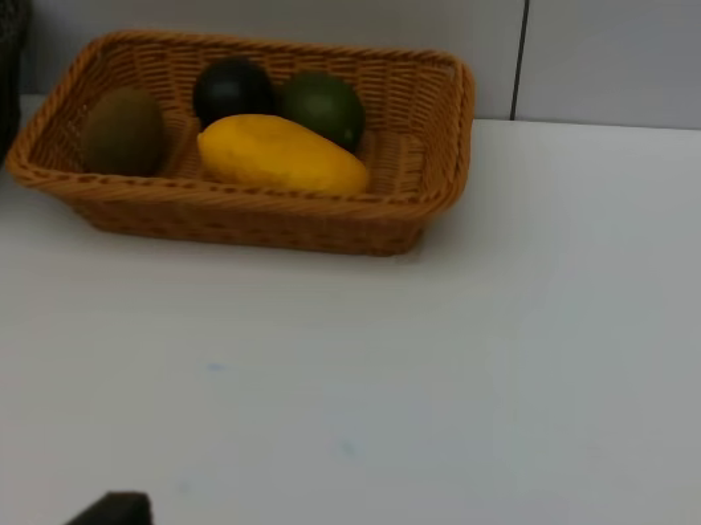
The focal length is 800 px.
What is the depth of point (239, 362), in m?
0.493
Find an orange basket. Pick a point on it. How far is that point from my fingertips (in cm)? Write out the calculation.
Where the fingertips would meet: at (427, 522), depth ~ 12.0 cm
Orange basket: at (249, 220), depth ~ 53.4 cm
Ahead = object depth - fingertip depth = 53.4 - 12.0 = 41.4 cm
Right of the fingertips ~ -10.9 cm
Down from the fingertips ~ -9.6 cm
Straight-line distance = sqrt(ahead**2 + right**2 + down**2) = sqrt(41.4**2 + (-10.9)**2 + (-9.6)**2) = 43.9 cm
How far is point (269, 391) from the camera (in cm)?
47.9
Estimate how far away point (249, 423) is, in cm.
46.3
